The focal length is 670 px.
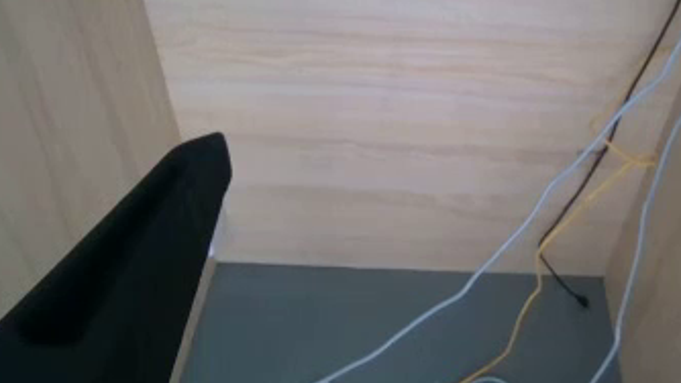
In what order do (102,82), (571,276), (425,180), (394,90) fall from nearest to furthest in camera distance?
1. (102,82)
2. (394,90)
3. (425,180)
4. (571,276)

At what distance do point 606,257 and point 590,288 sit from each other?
0.227 ft

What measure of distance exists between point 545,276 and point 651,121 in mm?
393

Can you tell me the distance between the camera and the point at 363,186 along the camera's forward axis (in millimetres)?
1143

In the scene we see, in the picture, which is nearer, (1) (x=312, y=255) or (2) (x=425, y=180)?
(2) (x=425, y=180)

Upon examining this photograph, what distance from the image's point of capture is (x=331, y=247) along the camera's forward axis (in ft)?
4.154

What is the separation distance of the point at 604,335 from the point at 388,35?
2.157 feet

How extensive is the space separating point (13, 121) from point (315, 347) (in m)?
0.672

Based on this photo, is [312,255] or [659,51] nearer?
[659,51]

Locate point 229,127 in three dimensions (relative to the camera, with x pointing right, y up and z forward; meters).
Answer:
(-0.162, 0.096, 1.093)

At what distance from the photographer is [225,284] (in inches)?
51.07

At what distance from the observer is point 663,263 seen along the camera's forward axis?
95.9 centimetres

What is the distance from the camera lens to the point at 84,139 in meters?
0.808

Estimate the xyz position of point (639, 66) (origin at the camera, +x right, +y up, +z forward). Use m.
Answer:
(0.415, 0.173, 0.906)

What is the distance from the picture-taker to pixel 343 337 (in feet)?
3.973

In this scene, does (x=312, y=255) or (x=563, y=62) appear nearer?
(x=563, y=62)

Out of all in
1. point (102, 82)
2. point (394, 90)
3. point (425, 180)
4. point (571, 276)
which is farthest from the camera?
point (571, 276)

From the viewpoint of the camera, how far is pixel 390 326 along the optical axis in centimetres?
121.7

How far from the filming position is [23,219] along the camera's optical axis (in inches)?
27.89

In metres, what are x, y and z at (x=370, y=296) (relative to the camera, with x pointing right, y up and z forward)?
(0.060, -0.192, 1.256)

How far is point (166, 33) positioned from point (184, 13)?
47mm

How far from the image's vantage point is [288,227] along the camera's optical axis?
1.239m

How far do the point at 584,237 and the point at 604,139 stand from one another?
0.768ft
